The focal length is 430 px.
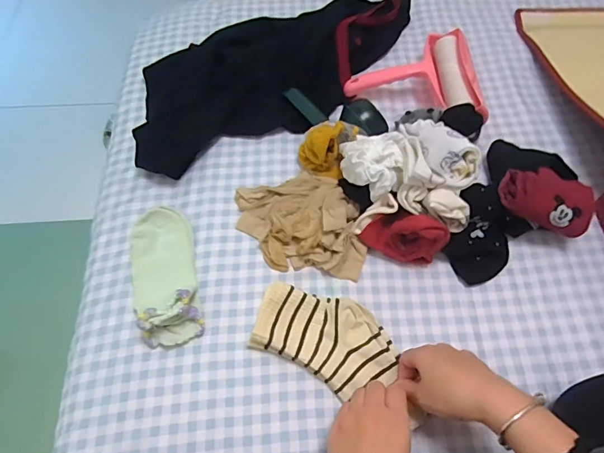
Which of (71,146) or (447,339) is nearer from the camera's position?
(447,339)

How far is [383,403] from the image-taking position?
400 millimetres

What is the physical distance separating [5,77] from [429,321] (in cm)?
149.7

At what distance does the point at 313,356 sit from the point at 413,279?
15.8 cm

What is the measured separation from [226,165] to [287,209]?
4.83 inches

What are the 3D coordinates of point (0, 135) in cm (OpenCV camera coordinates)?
(-97.4, -29.4, 139.3)

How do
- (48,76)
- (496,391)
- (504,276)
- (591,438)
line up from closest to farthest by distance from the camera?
(496,391), (591,438), (504,276), (48,76)

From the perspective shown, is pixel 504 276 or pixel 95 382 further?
pixel 504 276

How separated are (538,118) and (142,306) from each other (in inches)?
24.25

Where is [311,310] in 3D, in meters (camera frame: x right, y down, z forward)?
(0.011, 0.096, 0.491)

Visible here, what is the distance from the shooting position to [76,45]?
4.874ft

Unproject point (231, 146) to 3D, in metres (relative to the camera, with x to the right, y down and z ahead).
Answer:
(-0.101, -0.115, 0.619)

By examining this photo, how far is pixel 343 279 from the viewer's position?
0.52 metres

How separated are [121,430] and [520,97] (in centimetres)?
70.7

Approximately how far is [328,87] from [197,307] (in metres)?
0.38

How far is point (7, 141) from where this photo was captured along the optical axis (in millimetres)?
1412

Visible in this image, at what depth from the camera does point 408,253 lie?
1.707 ft

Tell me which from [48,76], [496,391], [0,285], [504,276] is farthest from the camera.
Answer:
[48,76]

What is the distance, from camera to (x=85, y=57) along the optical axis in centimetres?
152.1

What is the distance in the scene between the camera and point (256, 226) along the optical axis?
0.55 m

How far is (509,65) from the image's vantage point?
70.3 cm

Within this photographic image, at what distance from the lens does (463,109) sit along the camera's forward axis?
57.6cm

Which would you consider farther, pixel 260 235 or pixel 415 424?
pixel 260 235
